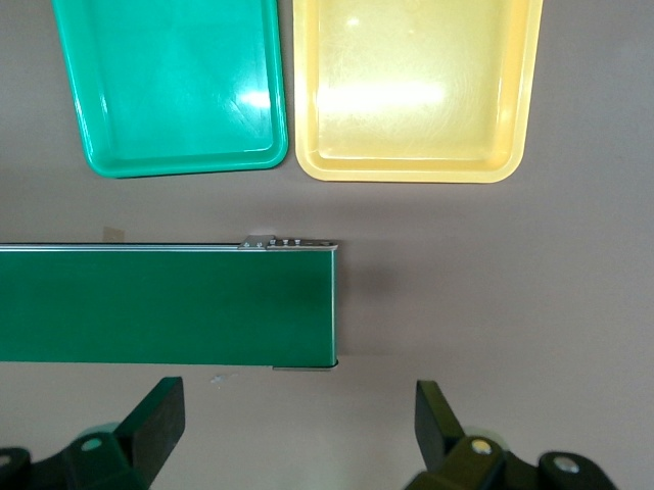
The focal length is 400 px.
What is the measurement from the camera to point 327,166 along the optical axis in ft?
1.570

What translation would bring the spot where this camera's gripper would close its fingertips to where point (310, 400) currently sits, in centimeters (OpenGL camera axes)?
(-1.8, -16.9, -42.1)

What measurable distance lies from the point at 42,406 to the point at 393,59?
71.8 cm

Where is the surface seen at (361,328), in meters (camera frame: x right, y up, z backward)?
(0.044, -0.113, -0.550)

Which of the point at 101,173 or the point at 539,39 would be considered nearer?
the point at 539,39

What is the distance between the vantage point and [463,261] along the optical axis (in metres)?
0.518

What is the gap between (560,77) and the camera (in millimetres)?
456

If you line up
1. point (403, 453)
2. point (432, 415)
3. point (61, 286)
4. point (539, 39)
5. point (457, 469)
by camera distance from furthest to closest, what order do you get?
point (403, 453) > point (61, 286) > point (539, 39) > point (432, 415) > point (457, 469)

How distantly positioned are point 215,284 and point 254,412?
9.56 inches

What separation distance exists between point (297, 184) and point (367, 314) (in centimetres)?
20.0

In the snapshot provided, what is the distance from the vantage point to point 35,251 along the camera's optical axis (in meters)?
0.469

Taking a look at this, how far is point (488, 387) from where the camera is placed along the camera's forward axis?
0.564 meters

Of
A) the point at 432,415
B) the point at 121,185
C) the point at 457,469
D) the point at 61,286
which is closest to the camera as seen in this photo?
the point at 457,469

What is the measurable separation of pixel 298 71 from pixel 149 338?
368mm

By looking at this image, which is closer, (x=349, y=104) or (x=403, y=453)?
(x=349, y=104)

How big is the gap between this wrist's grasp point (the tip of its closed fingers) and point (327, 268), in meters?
0.299

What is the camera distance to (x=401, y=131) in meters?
0.481

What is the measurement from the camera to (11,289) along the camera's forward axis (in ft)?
1.582

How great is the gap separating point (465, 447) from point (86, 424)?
27.44 inches

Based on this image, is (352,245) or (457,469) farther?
(352,245)

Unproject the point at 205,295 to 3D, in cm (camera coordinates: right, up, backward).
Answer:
(-14.8, -5.9, -47.4)

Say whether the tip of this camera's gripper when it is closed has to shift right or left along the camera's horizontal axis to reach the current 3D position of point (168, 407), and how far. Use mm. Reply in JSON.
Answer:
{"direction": "left", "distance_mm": 45}

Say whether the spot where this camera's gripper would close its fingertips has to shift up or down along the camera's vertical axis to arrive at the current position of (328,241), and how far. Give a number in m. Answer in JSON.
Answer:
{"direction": "up", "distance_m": 0.067}

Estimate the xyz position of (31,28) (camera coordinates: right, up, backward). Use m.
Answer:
(-0.357, 0.262, -0.471)

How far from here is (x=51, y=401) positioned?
1.991 feet

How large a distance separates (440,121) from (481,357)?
326mm

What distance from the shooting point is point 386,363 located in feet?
1.845
